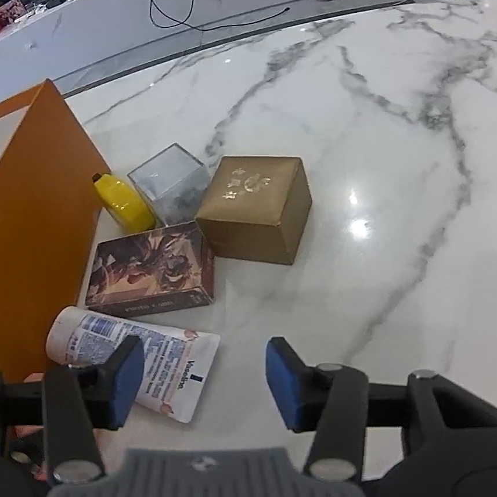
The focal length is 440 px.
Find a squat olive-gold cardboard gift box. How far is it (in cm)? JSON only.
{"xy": [253, 212], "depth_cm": 26.5}
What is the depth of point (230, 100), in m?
0.430
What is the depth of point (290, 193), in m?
0.267
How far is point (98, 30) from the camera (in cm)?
160.5
